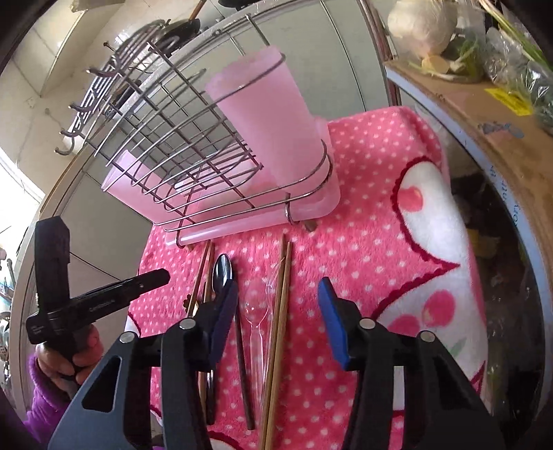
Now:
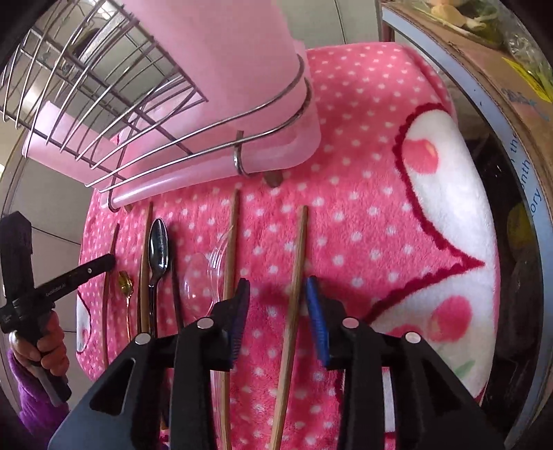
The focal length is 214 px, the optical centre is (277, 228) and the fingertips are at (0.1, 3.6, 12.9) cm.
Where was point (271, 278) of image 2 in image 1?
[310, 291]
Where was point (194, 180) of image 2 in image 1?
[252, 226]
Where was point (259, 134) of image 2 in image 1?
[301, 196]
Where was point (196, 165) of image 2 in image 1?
[256, 216]
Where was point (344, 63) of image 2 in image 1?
[356, 133]
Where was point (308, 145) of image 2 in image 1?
[333, 201]
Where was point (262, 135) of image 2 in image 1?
[303, 196]
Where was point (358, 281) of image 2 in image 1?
[368, 287]
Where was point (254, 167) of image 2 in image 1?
[298, 216]
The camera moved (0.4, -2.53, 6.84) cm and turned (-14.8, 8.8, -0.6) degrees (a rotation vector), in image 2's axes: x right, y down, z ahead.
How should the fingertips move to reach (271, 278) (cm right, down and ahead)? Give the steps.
Match in image 1: (310, 291)
Lens distortion: small
With the camera's turn undone = (310, 291) rotated by (14.8, -8.8, 0.6) degrees = (276, 234)
Parallax in y = 234 - 278 = -44 px
Pixels from centre = 234 - 228 = 6 px
Depth = (focal length * move down - pixels from centre * move ahead) / parallax = (214 * (-2.53) - 6 * 6.84) / (-44) = (-541.42 - 41.04) / (-44) = -582.46 / (-44) = 13.2 cm
Right of the camera = (x - centre x) * depth / focal length = (271 - 277) * 13.2 / 214 = -0.4 cm
Down from the camera = (y - centre y) * depth / focal length = (278 - 228) * 13.2 / 214 = 3.1 cm
From the fingertips = (right, down, depth) - fingertips = (-0.4, 3.1, 13.2) - (0.1, 3.6, 12.9) = (-0.5, -0.5, 0.3) cm
Between the fingers? yes
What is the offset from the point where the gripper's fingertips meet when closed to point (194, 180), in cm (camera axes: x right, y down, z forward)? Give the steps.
Match in image 1: (252, 226)
Lens distortion: too large to triangulate
Estimated depth ~ 14.6 cm
Right of the camera ~ -6.1 cm
Down from the camera ~ -3.5 cm
From the fingertips = (right, down, depth) - fingertips = (-6.1, -3.5, 14.6) - (0.1, 3.6, 12.9) = (-6.2, -7.1, 1.7) cm
Between the fingers? no
